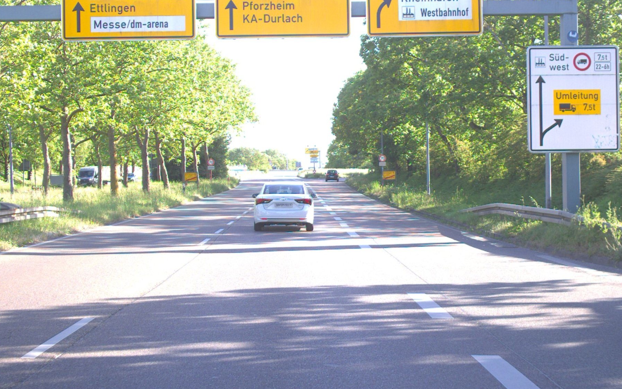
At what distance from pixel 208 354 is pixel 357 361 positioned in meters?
1.41

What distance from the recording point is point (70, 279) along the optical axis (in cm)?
1837

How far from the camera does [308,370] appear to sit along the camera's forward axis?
31.6ft

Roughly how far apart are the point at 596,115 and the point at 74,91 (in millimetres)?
25238

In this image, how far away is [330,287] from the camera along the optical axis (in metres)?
17.4

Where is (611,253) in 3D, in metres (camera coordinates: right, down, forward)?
(5.71, 1.11, 22.54)

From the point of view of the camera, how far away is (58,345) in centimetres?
1101

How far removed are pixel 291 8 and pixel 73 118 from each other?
79.7ft

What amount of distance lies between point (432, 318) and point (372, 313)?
0.84m

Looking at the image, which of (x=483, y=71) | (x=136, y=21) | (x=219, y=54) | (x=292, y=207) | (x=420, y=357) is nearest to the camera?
(x=420, y=357)

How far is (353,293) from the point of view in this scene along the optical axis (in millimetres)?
16508

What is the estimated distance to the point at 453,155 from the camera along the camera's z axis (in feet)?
248

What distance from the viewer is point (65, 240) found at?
28988 millimetres

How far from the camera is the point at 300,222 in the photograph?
33812 millimetres

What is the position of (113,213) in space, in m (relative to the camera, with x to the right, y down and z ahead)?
(-6.66, 0.65, 39.86)

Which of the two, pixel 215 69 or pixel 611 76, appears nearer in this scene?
pixel 611 76

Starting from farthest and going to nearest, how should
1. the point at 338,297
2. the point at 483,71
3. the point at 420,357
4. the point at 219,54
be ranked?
the point at 219,54
the point at 483,71
the point at 338,297
the point at 420,357

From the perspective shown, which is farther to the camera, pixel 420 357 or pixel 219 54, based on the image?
pixel 219 54

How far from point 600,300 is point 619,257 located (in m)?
6.66

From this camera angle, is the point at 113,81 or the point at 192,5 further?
the point at 113,81

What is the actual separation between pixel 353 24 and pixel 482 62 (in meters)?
18.7

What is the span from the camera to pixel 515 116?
51.2 metres

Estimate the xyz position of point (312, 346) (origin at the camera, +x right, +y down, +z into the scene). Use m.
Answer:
(0.02, 1.41, 11.05)
